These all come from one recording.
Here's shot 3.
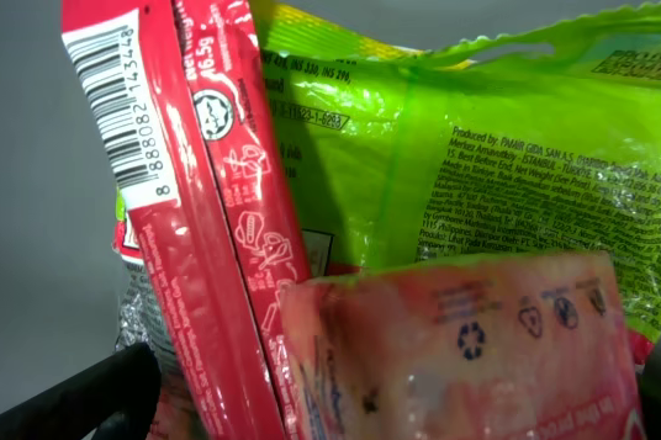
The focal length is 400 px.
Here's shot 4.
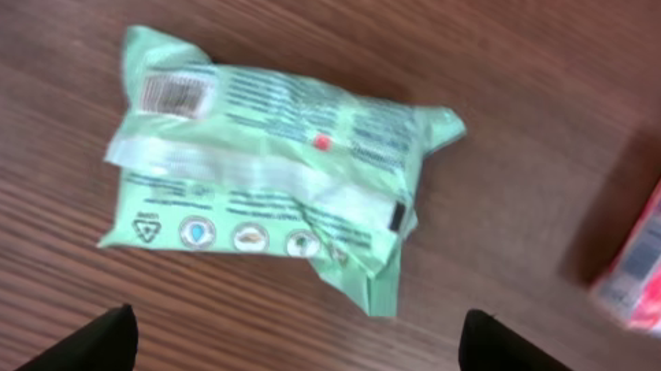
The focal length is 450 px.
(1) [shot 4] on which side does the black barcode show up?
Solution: Right.
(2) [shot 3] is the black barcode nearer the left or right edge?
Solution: Left.
